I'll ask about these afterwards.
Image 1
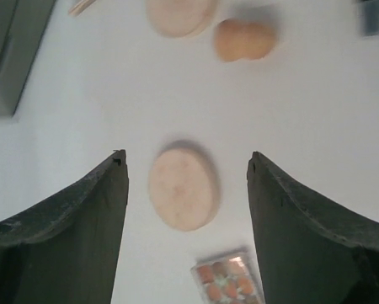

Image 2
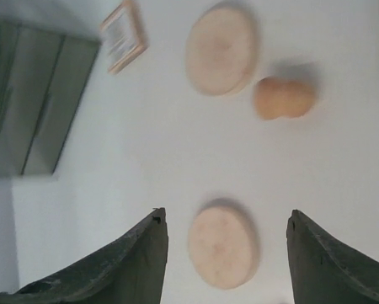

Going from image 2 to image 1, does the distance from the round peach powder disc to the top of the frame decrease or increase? Decrease.
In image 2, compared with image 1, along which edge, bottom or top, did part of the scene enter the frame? Top.
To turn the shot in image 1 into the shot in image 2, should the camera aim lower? No.
